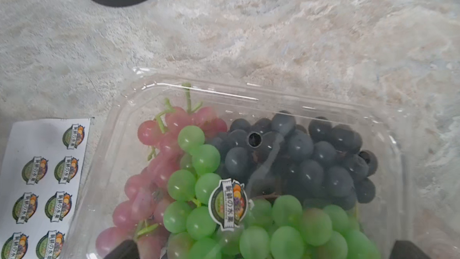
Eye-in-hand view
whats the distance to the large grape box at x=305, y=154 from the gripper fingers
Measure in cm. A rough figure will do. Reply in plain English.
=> The straight-line distance between the gripper tips and the large grape box at x=305, y=154 is 9 cm.
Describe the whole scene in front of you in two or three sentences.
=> A clear plastic container holding red, green and dark grapes sits on a mottled, light-coloured surface. A colourful sticker is on or over the container, and a white sheet of similar stickers lies to its left. Dark shapes show at the edges of the view.
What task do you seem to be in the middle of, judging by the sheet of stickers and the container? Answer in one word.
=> Labelling
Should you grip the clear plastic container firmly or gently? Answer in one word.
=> Gently
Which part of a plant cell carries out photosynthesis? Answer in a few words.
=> The chloroplast
